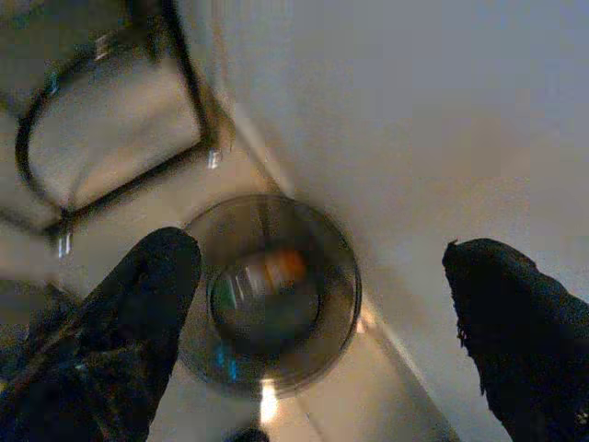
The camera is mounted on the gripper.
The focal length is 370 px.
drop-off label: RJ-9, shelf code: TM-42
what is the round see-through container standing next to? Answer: a pale wall
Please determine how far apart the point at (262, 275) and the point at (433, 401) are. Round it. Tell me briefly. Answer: About 13 inches apart.
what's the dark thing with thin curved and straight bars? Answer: a metal frame, maybe furniture legs
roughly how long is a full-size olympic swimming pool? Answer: 50 metres
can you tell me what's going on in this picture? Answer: it's a blurry view looking down past two dark gripper fingers at a round see-through container on a pale tiled floor, with a pale wall beside it and a dark metal frame nearby.
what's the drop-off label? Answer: the drop-off label is RJ-9.
